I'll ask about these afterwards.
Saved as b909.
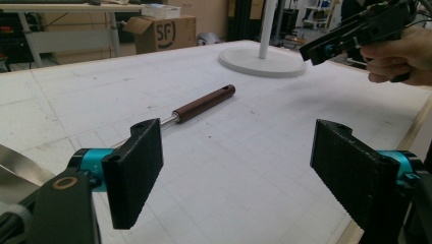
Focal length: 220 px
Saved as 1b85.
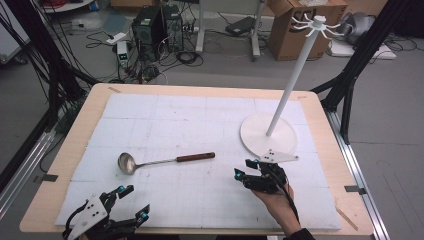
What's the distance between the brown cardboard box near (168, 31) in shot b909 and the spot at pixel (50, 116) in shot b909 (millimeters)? 1710 millimetres
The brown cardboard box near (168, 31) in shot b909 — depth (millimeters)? 1809 millimetres
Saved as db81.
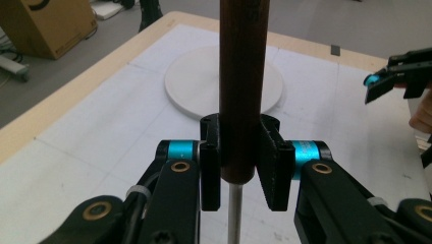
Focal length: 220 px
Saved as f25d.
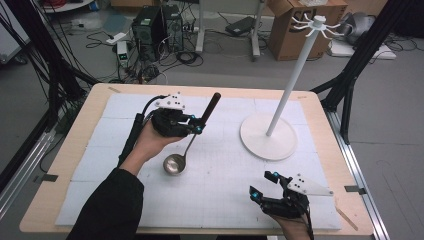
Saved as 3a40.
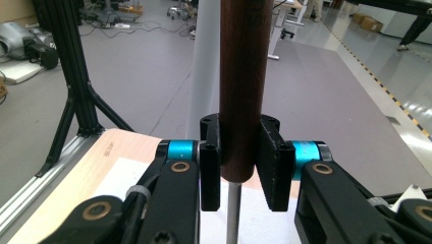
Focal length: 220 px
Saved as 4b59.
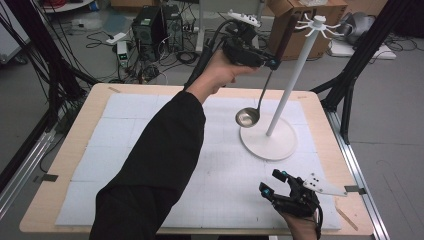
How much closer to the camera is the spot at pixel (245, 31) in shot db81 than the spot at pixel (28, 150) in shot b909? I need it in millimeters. 145 millimetres
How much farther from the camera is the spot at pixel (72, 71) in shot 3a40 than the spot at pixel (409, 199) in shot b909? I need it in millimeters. 1017 millimetres
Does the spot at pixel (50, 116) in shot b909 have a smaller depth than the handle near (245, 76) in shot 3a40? no
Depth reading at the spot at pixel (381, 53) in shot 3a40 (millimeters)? 3916 millimetres
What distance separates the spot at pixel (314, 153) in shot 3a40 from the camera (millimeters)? 76 millimetres
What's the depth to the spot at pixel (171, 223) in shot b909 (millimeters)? 165 millimetres
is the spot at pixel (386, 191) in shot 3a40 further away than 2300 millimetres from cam no
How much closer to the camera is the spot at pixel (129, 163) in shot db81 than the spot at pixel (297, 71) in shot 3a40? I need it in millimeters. 2304 millimetres
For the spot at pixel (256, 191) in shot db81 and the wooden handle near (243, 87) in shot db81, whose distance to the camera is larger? the spot at pixel (256, 191) in shot db81
